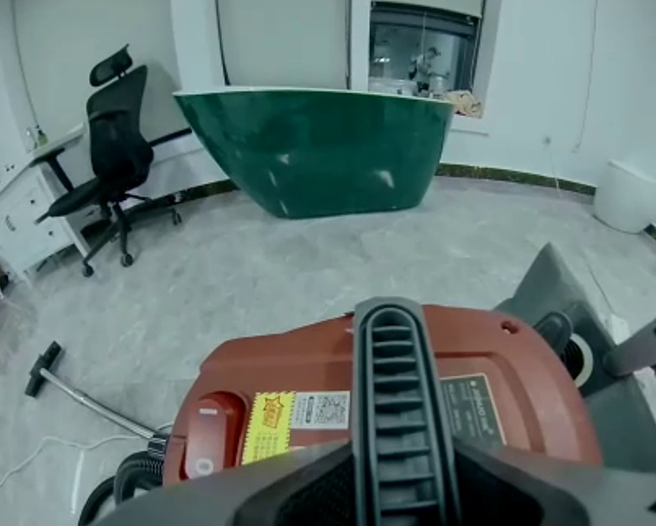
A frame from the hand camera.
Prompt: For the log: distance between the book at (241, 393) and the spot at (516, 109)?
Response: Can't see any book.

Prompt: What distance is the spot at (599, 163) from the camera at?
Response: About 1318 mm.

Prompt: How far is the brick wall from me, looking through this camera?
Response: Not visible.

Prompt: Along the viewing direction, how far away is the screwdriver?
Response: Not visible.

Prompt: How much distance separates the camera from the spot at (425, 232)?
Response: About 1038 mm.

